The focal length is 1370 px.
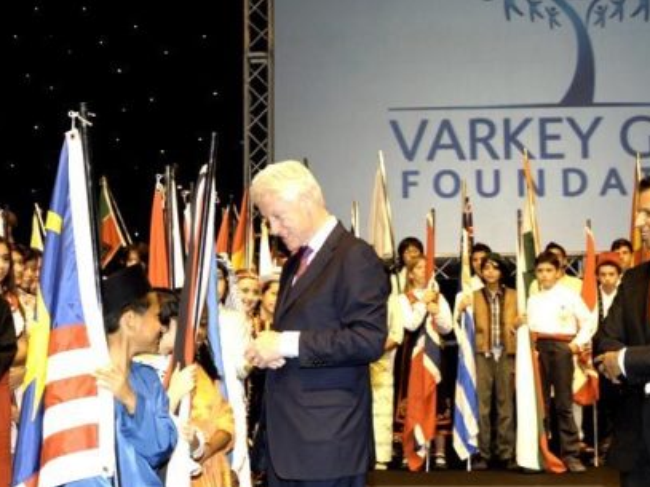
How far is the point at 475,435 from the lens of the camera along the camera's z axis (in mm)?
9514

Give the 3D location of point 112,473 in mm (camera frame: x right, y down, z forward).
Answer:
(-486, 526, 3124)

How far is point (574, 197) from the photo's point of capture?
11206mm

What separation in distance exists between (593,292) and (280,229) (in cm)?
581

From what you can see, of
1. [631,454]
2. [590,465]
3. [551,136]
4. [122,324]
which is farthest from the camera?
[551,136]

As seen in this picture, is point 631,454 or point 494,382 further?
point 494,382

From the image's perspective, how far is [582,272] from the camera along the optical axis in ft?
36.5

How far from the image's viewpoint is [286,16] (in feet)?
37.9

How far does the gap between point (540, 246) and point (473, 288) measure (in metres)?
1.36

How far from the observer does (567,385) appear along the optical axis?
9.42 meters

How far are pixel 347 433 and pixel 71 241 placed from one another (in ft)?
3.99

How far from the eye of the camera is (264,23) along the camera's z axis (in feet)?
40.1

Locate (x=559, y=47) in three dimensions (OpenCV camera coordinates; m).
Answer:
(1.94, -1.62, 11.36)

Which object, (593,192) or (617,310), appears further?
(593,192)

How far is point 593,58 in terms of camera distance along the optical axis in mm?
11328

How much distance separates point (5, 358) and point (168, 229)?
145 centimetres

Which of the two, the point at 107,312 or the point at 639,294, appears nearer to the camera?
the point at 107,312

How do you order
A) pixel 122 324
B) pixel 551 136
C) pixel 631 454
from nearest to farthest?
pixel 122 324
pixel 631 454
pixel 551 136

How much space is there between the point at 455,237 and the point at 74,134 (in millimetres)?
8038

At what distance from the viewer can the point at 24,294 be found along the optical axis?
6.78 meters

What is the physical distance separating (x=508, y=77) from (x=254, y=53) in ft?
7.01

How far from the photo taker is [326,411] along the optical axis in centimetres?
408

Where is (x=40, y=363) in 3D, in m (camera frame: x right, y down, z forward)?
(-0.69, 0.29, 3.32)
